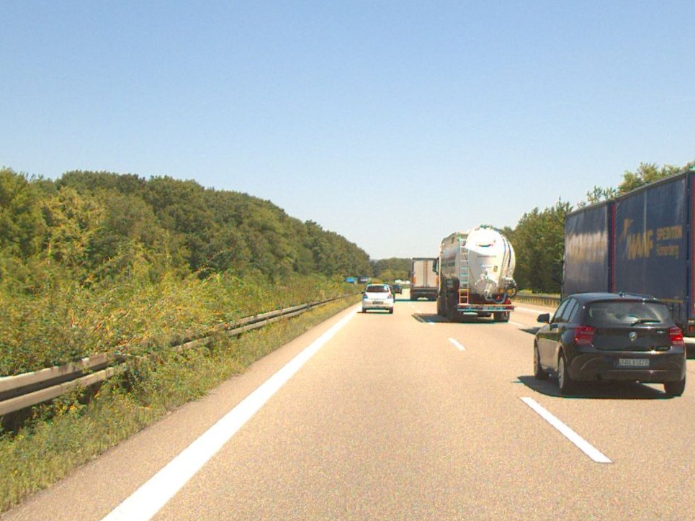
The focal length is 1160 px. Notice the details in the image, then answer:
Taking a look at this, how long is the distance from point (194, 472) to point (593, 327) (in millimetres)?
6993

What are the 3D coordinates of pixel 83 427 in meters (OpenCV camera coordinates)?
(-2.51, 1.52, 11.22)

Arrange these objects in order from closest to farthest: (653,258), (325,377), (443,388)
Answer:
(443,388), (325,377), (653,258)

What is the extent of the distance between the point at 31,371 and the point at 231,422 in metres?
2.92

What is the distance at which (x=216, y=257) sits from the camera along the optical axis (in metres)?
20.6

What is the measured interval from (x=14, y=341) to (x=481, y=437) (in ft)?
15.2

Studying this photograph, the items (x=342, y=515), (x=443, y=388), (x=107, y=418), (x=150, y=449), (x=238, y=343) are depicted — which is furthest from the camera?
(x=238, y=343)

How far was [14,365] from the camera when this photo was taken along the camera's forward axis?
10.5 metres

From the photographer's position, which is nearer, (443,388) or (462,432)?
(462,432)

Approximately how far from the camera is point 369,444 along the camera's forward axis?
11.2 meters

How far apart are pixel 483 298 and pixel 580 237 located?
10816 millimetres

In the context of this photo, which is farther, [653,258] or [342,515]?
[653,258]

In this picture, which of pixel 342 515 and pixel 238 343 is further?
pixel 238 343

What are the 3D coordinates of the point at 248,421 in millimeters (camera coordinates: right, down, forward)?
(-1091, 1706, 12975)

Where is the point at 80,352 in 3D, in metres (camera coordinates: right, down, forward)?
(-2.70, 0.90, 11.96)

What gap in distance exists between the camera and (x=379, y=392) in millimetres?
16503

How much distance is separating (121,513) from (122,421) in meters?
4.19

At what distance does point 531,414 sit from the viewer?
13761 mm

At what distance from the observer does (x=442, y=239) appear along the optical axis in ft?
196

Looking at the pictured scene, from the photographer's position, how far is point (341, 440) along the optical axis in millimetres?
11487

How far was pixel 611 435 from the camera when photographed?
1196 cm

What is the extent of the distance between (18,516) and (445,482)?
3.19m

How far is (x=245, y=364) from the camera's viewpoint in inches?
826
